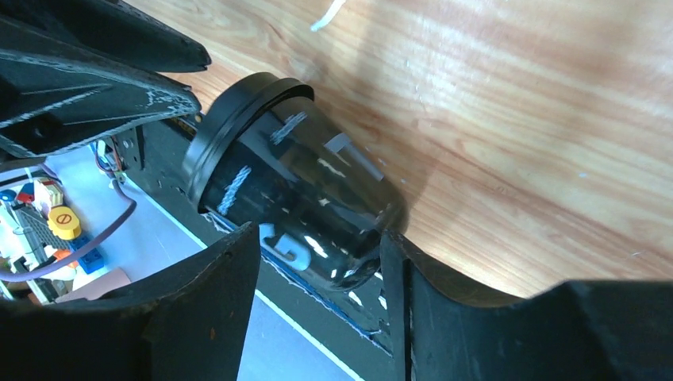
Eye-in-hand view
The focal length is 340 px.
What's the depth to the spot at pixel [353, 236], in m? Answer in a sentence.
The distance from the camera to the spot at pixel [353, 236] is 0.153 m.

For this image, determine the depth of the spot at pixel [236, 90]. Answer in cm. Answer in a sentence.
Relative to the camera, the spot at pixel [236, 90] sits at a depth of 15.8 cm.

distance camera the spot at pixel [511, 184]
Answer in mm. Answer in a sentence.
Relative to the camera, the spot at pixel [511, 184] sits at a depth of 160 mm.

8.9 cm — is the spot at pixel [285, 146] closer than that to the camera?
no

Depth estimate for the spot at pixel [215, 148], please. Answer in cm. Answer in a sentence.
Looking through the camera, the spot at pixel [215, 148] is about 15.3 cm away.

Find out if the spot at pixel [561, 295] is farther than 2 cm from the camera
yes

